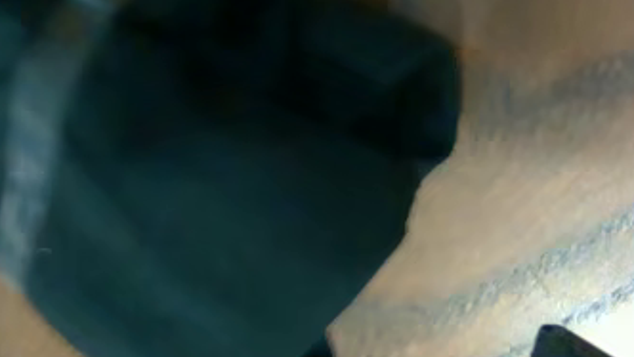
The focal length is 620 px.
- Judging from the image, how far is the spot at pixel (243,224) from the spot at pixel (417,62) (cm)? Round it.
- 6cm or so.
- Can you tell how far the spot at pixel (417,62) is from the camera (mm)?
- Somewhere near 148mm.
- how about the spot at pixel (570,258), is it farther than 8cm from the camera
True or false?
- True.
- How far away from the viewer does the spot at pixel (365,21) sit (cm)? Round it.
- It's roughly 15cm from the lens.
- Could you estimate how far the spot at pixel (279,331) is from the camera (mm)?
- Close to 143mm.
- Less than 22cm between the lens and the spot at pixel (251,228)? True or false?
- True.
